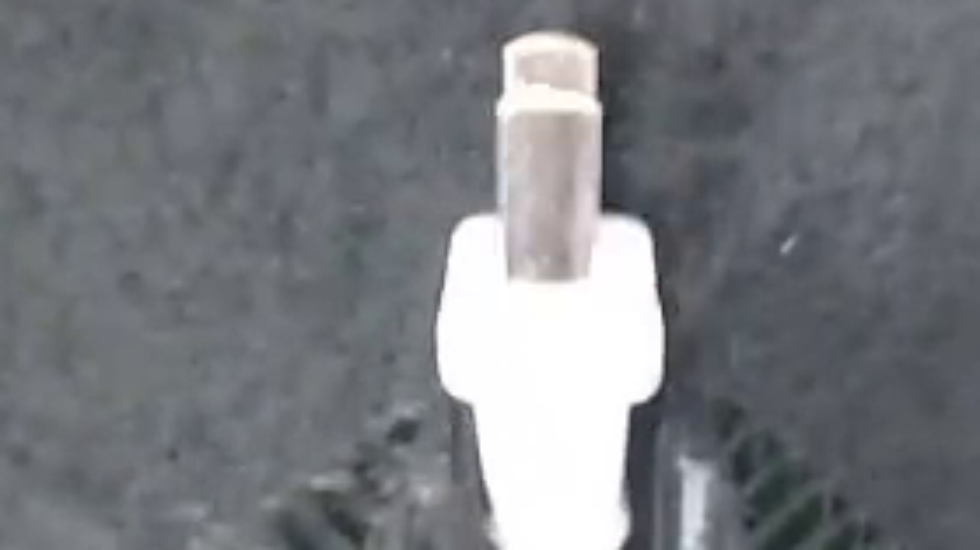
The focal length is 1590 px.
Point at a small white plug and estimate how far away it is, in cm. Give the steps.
Position in the image: (551, 310)
Endpoints: (449, 388), (656, 388)
Apparent size = 656 - 449 = 207 px
Physical size ≈ 1.4 cm
Depth = focal length × physical size / apparent size = 1590 × 1.4 / 207 = 10.8 cm
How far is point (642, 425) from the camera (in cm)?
12.2
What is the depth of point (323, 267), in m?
0.118
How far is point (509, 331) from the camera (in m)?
0.101
